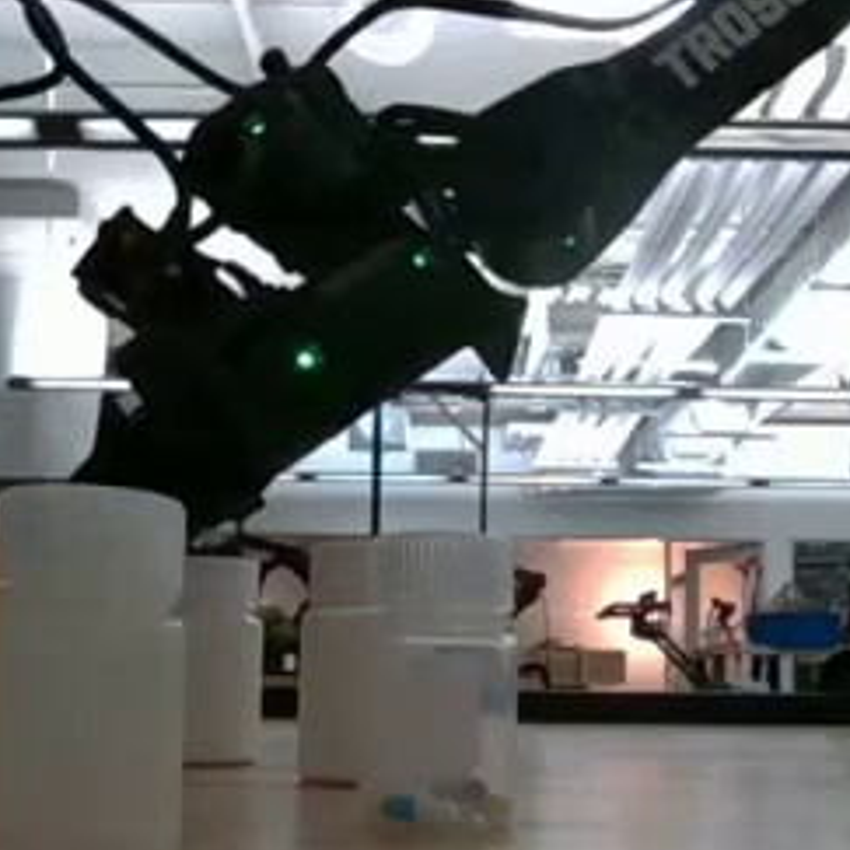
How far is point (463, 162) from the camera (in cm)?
41.9
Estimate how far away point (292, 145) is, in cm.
44.6
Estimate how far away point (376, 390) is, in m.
0.443
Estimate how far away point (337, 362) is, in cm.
42.9
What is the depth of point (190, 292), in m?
0.411
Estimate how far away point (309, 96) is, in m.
0.460
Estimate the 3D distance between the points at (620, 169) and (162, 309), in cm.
17.6
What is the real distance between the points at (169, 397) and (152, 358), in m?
0.013
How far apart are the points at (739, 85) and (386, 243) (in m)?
0.148
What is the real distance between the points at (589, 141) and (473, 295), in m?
0.070
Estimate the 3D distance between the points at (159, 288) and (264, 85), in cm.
11.0
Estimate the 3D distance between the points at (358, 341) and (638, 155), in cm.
12.4
